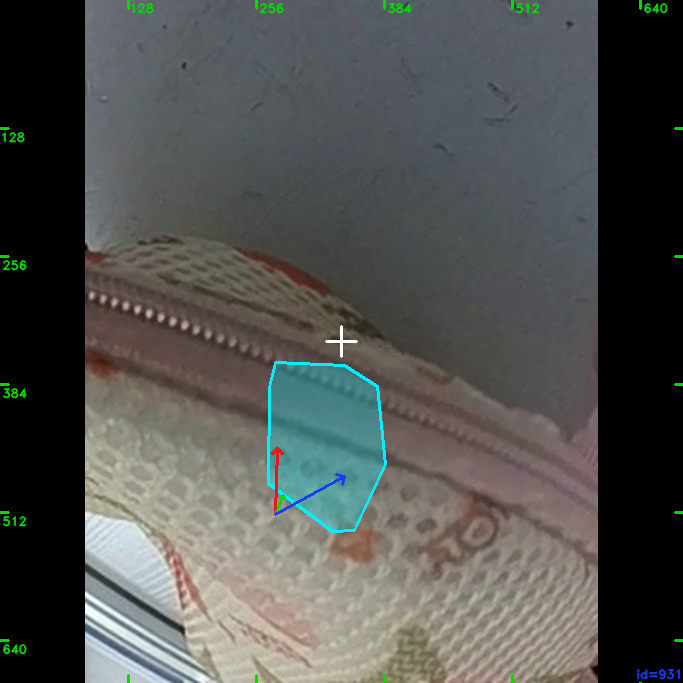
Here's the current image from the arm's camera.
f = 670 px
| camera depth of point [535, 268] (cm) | 15.2 |
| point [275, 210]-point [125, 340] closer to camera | point [125, 340] |
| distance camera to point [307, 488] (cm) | 6.8 |
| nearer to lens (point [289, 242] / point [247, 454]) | point [247, 454] |
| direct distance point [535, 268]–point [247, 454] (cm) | 10.5 |
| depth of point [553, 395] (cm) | 17.4 |
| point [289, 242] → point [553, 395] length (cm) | 8.0 |
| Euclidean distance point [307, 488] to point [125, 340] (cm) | 2.4 |
